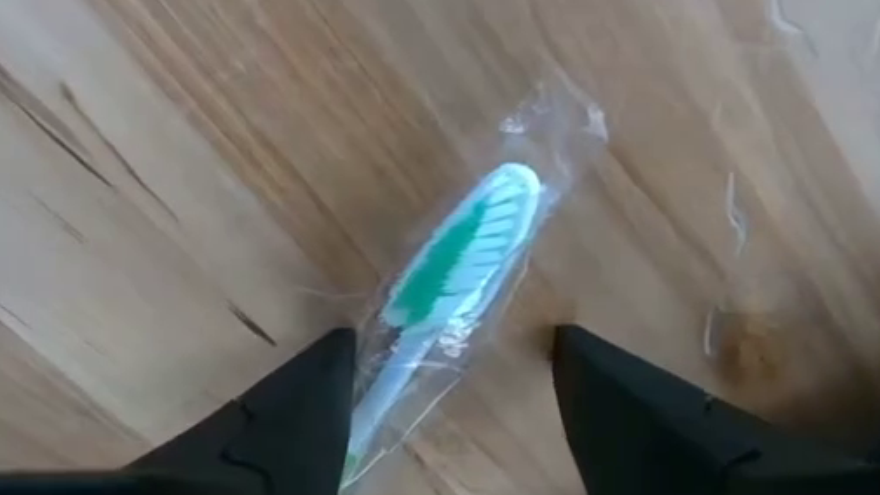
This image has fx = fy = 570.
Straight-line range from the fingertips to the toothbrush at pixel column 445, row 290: 0.02 meters.
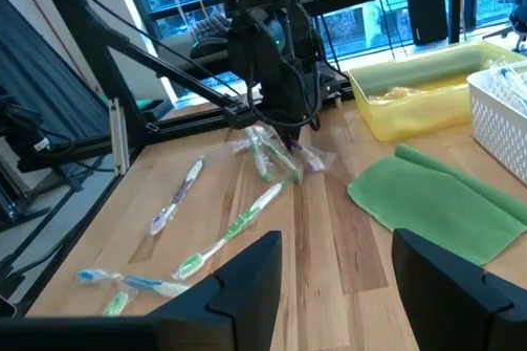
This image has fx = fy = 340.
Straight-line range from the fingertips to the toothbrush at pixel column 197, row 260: 0.32 meters.
